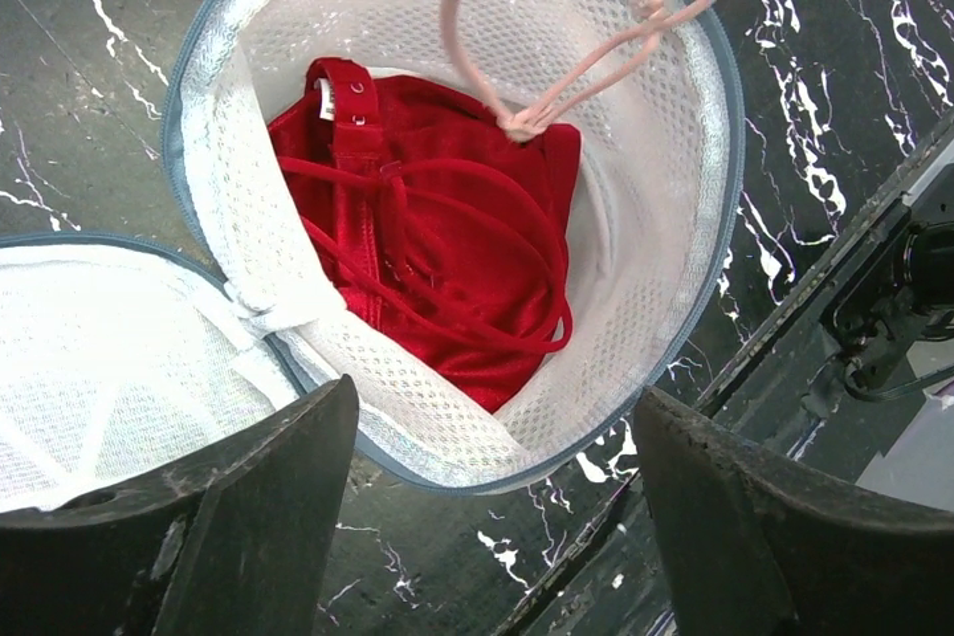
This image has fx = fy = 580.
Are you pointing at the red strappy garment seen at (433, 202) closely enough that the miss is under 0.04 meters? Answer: Yep
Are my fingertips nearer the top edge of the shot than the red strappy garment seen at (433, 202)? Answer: Nope
